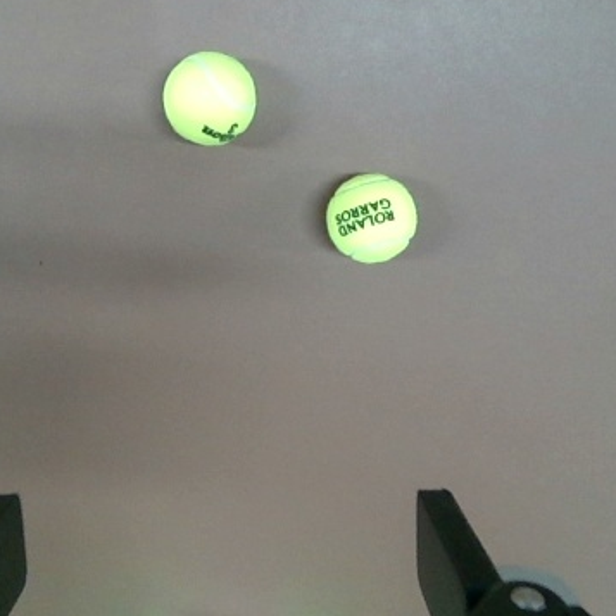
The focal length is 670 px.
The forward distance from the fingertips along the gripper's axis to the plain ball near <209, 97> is 32.0 cm.
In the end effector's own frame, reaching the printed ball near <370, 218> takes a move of 9.0 cm to the right, 5.2 cm up and 32.9 cm forward.
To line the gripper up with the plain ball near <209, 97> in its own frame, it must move 13.7 cm up.
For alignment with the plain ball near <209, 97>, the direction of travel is left.
